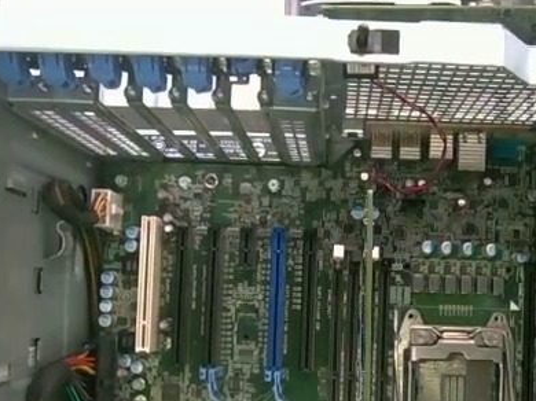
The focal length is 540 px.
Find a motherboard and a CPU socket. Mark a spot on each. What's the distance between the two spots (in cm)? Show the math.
Motherboard: at (309, 319), depth: about 35.1 cm
CPU socket: at (454, 371), depth: about 34.9 cm
Offset in the image plane: about 9.9 cm
Depth offset = 35.1 - 34.9 = 0.2 cm
Total distance = sqrt(offset in the image plane^2 + depth offset^2) = sqrt(9.9^2 + 0.2^2) = 9.9 cm
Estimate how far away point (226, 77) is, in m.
0.247
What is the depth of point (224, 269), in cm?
35.3
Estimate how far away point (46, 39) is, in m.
0.206
